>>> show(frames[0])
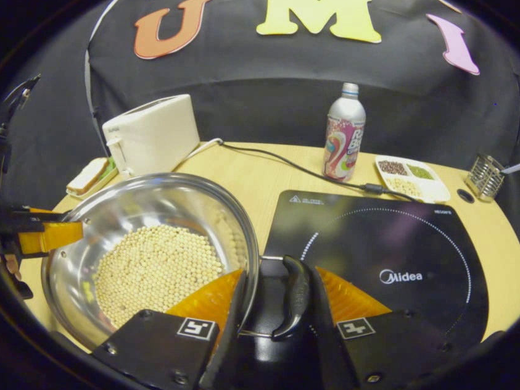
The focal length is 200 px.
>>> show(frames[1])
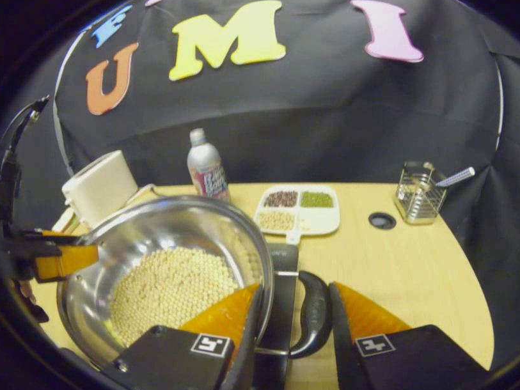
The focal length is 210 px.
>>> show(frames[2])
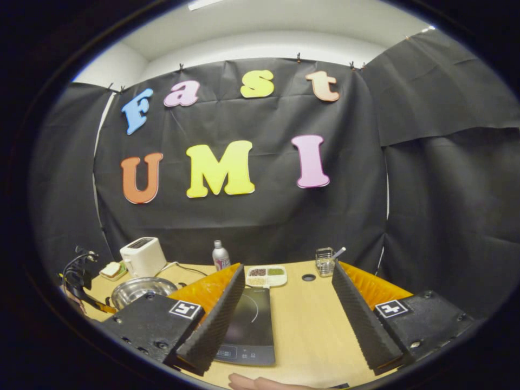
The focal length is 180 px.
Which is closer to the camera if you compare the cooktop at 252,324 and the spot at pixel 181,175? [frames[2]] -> The cooktop at 252,324.
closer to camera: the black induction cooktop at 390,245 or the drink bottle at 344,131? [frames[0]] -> The black induction cooktop.
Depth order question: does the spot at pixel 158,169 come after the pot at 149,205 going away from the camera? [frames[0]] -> Yes.
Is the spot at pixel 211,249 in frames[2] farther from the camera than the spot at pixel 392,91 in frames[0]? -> Yes.
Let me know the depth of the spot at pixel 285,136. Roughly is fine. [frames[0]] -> 58 centimetres.
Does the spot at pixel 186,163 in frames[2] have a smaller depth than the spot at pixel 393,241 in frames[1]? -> No.
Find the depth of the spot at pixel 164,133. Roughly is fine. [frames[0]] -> 36 centimetres.
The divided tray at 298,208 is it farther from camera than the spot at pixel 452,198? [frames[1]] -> No.
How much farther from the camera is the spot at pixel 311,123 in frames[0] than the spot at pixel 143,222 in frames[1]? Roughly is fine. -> 29 centimetres.
